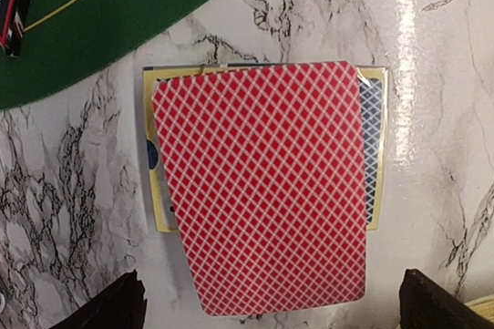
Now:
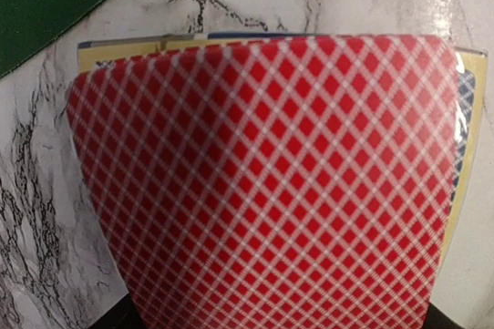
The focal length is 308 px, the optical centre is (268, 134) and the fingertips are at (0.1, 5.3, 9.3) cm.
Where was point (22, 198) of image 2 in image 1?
[64, 188]
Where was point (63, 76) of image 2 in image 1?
[114, 90]
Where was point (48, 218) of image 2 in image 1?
[87, 202]
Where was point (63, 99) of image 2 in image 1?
[113, 107]
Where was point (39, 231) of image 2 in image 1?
[76, 215]
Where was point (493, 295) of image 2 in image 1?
[439, 251]
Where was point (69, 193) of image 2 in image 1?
[110, 179]
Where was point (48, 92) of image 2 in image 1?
[100, 102]
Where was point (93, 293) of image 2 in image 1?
[119, 267]
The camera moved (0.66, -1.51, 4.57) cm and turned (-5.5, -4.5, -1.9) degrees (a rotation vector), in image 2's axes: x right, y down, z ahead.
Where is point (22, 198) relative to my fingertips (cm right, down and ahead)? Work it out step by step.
Match in image 1: (64, 188)
Lens distortion: too large to triangulate
Depth ≈ 9.7 cm
Right of the camera ≈ -10.2 cm
Down from the camera ≈ 2.7 cm
Offset = (right, down, depth) - fingertips = (-10.2, 2.7, 9.7) - (0.1, 5.3, 9.3) = (-10.3, -2.6, 0.4) cm
Between the fingers? no
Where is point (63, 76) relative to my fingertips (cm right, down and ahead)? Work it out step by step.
Match in image 1: (114, 90)
Lens distortion: too large to triangulate
Depth ≈ 8.1 cm
Right of the camera ≈ -6.5 cm
Down from the camera ≈ -1.8 cm
Offset = (right, down, depth) - fingertips = (-6.5, -1.8, 8.1) - (0.1, 5.3, 9.3) = (-6.6, -7.1, -1.2) cm
Between the fingers? no
